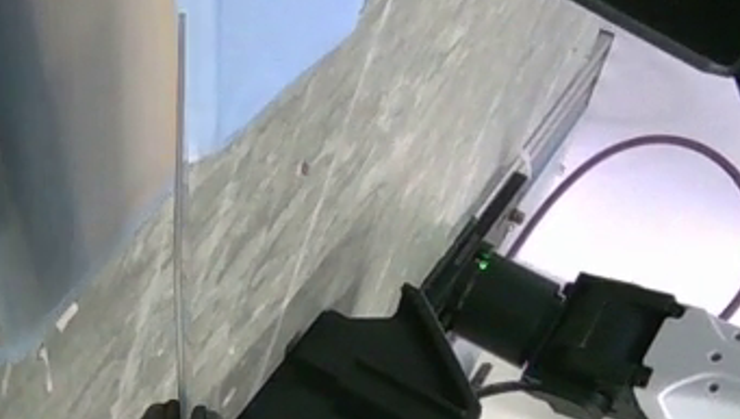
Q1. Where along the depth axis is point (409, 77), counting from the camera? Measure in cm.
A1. The depth is 36.3 centimeters.

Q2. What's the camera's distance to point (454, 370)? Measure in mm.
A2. It's roughly 377 millimeters from the lens.

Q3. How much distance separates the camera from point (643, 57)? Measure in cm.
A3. The depth is 83.6 centimeters.

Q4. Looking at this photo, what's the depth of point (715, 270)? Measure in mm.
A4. Maybe 909 millimeters.

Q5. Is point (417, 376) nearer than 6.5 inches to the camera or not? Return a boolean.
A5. false

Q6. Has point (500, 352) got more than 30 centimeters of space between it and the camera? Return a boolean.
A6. true

